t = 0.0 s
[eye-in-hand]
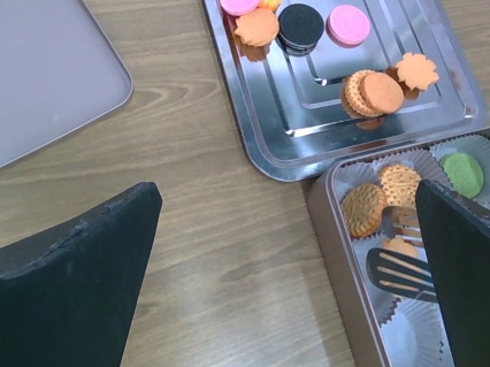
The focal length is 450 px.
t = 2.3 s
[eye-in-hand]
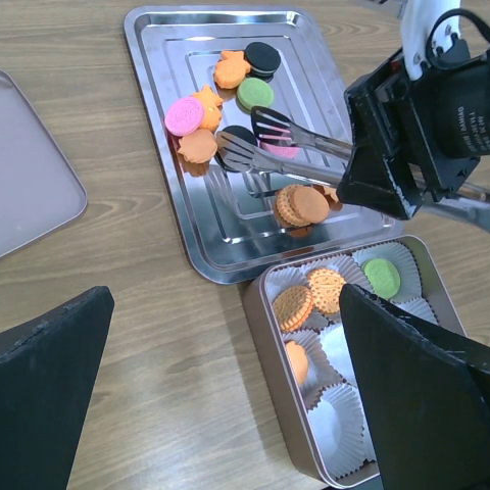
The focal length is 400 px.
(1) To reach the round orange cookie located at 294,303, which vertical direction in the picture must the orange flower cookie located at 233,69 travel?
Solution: down
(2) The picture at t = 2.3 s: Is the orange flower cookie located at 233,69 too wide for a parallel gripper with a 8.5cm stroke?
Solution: no
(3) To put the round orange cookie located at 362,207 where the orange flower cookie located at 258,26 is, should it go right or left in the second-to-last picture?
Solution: left
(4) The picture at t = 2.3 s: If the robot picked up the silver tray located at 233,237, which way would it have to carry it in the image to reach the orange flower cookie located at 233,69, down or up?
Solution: up
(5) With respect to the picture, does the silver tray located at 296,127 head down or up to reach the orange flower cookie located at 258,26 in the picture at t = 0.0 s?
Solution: up
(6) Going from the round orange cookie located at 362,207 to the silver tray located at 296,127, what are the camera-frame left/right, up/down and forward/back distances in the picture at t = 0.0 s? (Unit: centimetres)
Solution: left 5.4cm, then up 6.7cm, then forward 4.7cm
